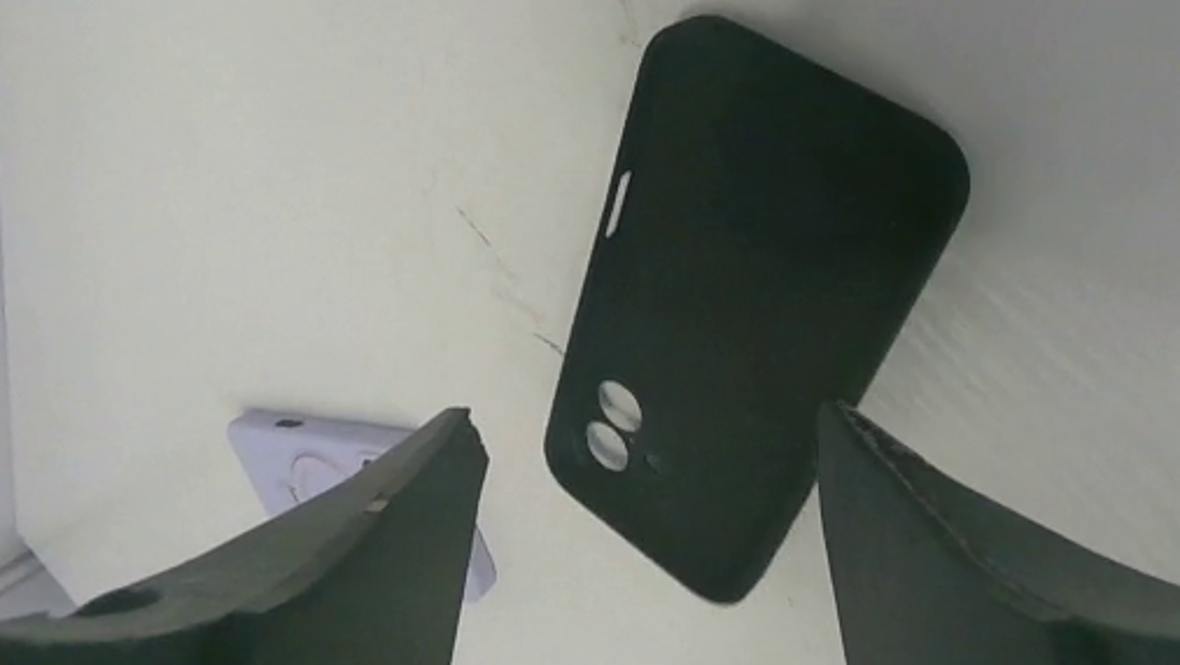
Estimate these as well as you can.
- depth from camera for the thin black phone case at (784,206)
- 19.7 centimetres
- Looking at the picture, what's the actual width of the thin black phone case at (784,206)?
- 7.7 centimetres
